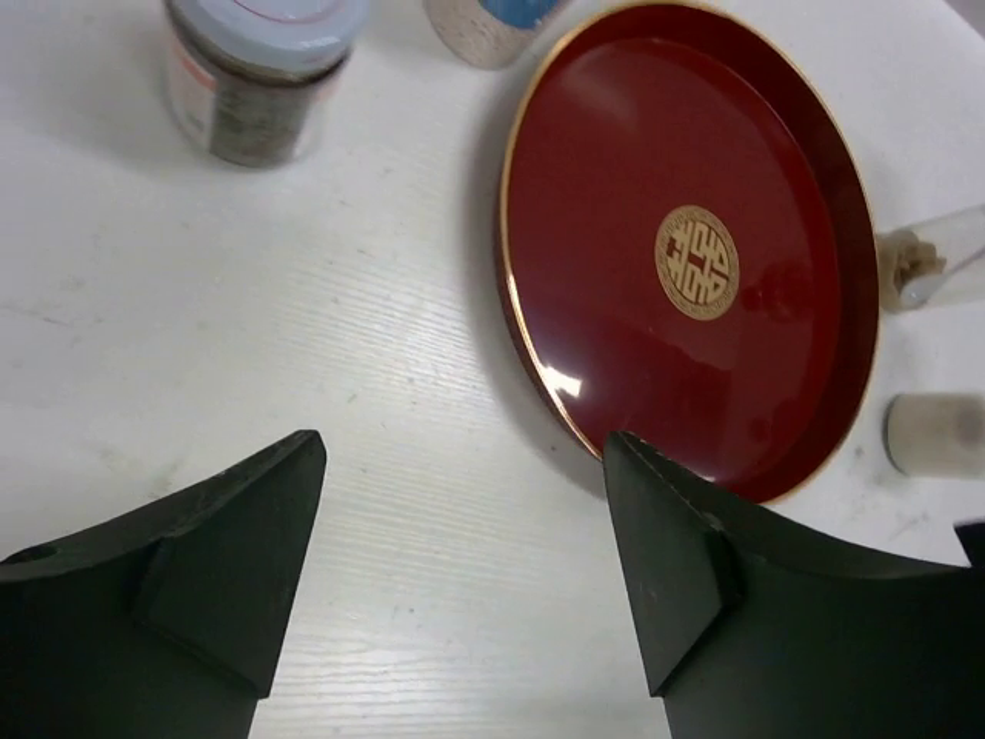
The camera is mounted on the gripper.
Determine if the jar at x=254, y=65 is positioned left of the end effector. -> yes
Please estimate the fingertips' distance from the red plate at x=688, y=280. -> 26.2 cm
